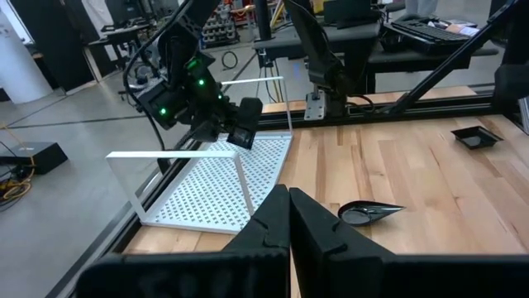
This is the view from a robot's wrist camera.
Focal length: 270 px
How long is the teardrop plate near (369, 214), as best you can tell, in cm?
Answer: 8.0 centimeters
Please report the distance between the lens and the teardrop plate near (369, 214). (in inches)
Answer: 15.9 inches
